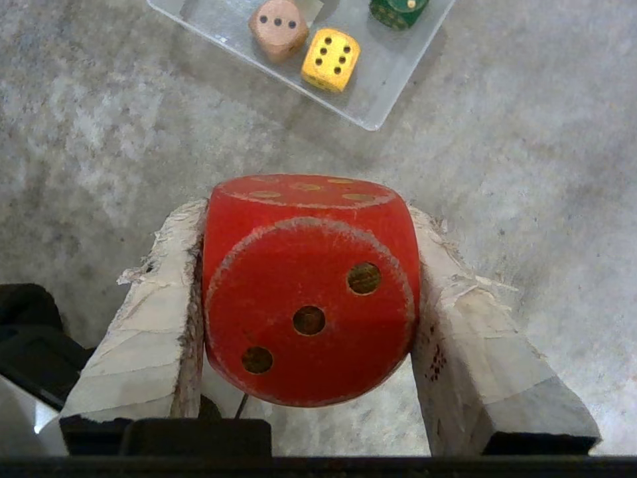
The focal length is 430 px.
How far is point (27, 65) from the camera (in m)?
0.505
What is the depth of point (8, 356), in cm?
31.9
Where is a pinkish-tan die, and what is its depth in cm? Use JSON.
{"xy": [277, 22], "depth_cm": 43.7}
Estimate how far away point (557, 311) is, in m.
0.534
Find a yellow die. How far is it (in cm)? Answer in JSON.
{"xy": [333, 50], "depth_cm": 43.8}
